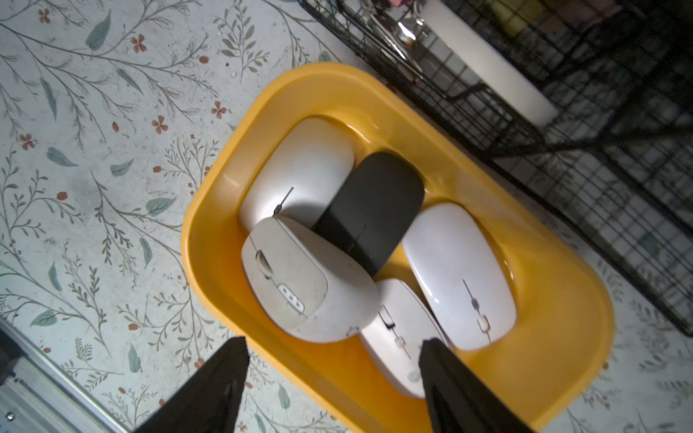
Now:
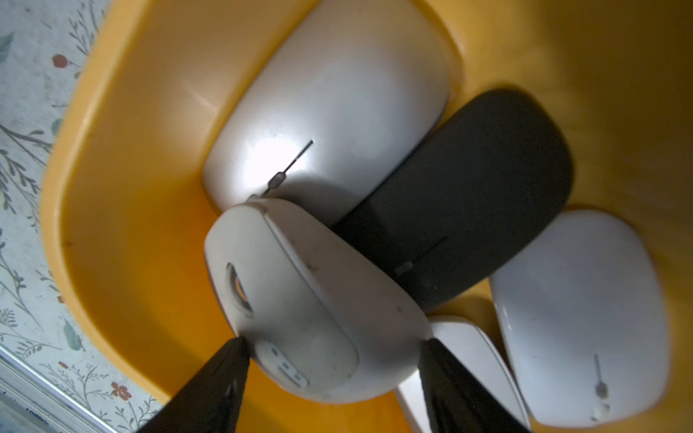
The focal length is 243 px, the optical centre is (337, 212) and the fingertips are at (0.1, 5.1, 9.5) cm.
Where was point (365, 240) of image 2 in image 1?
[328, 234]
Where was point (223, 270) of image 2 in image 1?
[255, 257]
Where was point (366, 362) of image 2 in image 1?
[332, 283]
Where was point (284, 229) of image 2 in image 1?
[286, 224]
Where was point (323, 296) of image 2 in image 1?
[306, 251]
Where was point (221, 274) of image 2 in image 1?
[253, 260]
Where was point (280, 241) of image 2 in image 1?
[285, 229]
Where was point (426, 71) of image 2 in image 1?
[339, 147]
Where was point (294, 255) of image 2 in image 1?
[292, 234]
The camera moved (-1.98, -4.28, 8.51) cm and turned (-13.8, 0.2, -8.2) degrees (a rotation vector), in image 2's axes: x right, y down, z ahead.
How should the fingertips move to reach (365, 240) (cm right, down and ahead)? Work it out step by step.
Match in image 1: (328, 234)
Lens distortion: small
Corrected for the turn = (328, 234) rotated by (13.8, -0.2, 8.2) degrees = (328, 174)
Shift in y = 174 − 240 = -66 px
Pixels from centre = 174 − 212 = -38 px
Depth = (focal length × move down − pixels from centre × move ahead) / shift = (243 × (-4.28) − (-38) × 8.51) / (-66) = (-1040.04 − (-323.38)) / (-66) = -716.66 / (-66) = 10.9 cm
Right of the camera = (x − centre x) × depth / focal length = (365 − 337) × 10.9 / 243 = 1.3 cm
Down from the camera = (y − centre y) × depth / focal length = (240 − 212) × 10.9 / 243 = 1.3 cm
Offset = (right, down, depth) − fingertips = (1.3, 1.3, 10.9) − (0.1, 5.1, 9.5) = (1.2, -3.8, 1.4) cm
Would closing now pinch that exact spot? no
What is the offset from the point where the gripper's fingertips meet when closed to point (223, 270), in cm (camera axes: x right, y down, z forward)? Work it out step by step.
Match in image 1: (255, 257)
Lens distortion: small
Corrected for the turn = (255, 257) rotated by (13.8, -0.2, 8.2) degrees = (253, 186)
Shift in y = 186 − 270 = -84 px
Pixels from centre = 186 − 212 = -26 px
Depth = (focal length × move down − pixels from centre × move ahead) / shift = (243 × (-4.28) − (-26) × 8.51) / (-84) = (-1040.04 − (-221.26)) / (-84) = -818.78 / (-84) = 9.7 cm
Right of the camera = (x − centre x) × depth / focal length = (223 − 337) × 9.7 / 243 = -4.6 cm
Down from the camera = (y − centre y) × depth / focal length = (270 − 212) × 9.7 / 243 = 2.3 cm
Offset = (right, down, depth) − fingertips = (-4.6, 2.3, 9.7) − (0.1, 5.1, 9.5) = (-4.7, -2.8, 0.2) cm
Would closing now pinch that exact spot? no
